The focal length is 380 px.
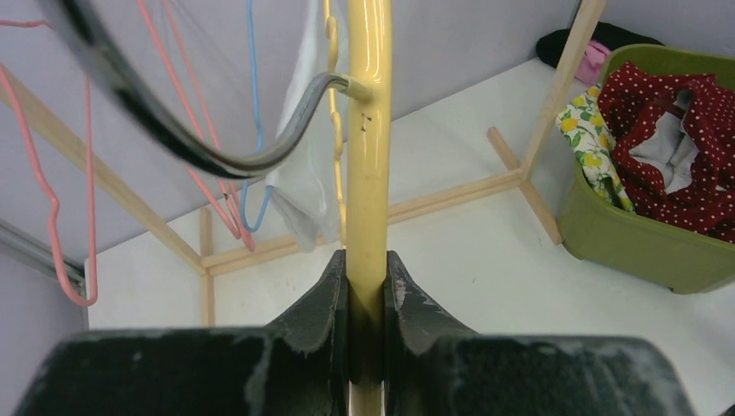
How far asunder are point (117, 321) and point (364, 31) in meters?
0.72

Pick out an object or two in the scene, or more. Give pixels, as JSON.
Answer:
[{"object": "yellow plastic hanger bar", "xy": [368, 130]}]

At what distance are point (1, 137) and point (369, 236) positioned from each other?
2.098ft

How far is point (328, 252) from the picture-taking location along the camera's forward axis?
0.66 meters

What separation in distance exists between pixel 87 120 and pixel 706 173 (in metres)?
0.81

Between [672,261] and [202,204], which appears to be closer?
[672,261]

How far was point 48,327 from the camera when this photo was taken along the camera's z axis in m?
0.60

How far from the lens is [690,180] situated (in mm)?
472

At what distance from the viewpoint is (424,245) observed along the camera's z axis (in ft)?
2.14

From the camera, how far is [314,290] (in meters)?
0.10

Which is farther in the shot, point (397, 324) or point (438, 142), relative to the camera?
point (438, 142)

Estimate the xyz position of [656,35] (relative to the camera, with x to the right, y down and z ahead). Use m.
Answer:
(0.575, -0.354, 0.753)

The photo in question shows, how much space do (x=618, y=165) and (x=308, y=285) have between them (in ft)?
1.61

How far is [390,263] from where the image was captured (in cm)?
12.0

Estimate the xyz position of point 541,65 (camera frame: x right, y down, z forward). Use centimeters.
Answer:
(40.0, -34.3, 88.7)

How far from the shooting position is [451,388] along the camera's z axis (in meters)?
0.03

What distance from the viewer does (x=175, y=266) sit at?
2.200ft
